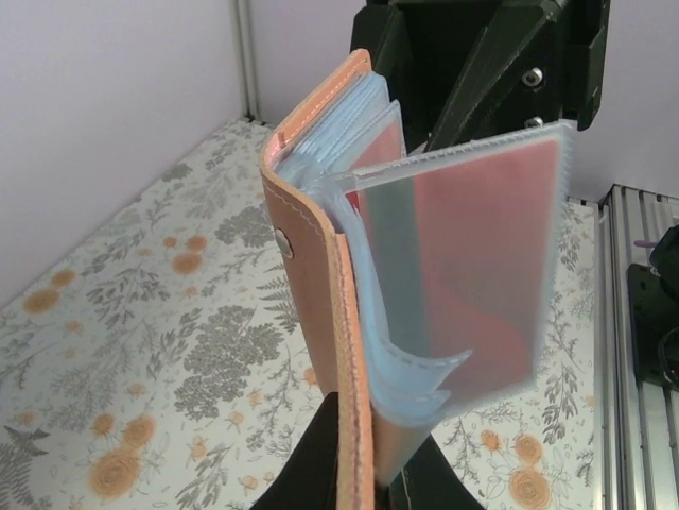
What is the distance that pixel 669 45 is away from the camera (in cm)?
63.6

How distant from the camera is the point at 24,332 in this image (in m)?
0.561

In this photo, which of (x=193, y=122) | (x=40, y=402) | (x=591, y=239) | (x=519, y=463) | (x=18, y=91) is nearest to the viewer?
(x=519, y=463)

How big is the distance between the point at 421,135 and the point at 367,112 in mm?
101

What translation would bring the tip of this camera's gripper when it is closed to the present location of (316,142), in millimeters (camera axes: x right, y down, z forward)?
(-11, -60, 9)

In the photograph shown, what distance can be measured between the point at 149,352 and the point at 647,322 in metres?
0.619

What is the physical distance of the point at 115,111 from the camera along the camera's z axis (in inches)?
26.18

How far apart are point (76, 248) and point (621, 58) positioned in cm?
84.9

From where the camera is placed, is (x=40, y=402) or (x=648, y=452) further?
(x=40, y=402)

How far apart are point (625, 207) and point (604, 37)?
2.292 feet

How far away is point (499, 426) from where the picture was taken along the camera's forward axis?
1.587 feet

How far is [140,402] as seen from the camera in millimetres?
500

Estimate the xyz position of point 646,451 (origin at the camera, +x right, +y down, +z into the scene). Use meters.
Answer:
(0.323, 0.205, 0.463)

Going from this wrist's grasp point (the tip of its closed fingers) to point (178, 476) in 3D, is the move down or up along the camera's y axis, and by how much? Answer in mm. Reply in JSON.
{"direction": "down", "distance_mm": 178}

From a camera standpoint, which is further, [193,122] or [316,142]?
[193,122]

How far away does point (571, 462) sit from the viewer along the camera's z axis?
45.7 centimetres

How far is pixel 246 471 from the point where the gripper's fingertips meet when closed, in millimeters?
407

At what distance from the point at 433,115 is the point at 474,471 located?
0.380 m

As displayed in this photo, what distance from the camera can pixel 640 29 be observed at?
25.08 inches

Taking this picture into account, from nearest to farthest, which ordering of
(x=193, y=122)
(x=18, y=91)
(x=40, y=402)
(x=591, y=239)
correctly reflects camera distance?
(x=40, y=402), (x=18, y=91), (x=591, y=239), (x=193, y=122)

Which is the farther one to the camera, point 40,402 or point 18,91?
point 18,91

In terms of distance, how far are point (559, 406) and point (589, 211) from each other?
38.6cm

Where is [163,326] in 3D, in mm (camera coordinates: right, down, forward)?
(-214, 87, 571)

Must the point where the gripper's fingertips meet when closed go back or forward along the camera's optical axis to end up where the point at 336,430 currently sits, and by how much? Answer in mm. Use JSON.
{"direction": "back", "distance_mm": 22}

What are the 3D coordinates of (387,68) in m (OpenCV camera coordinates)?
(0.019, -0.073, 0.179)

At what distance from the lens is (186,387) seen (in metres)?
0.513

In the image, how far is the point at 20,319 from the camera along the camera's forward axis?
57.4cm
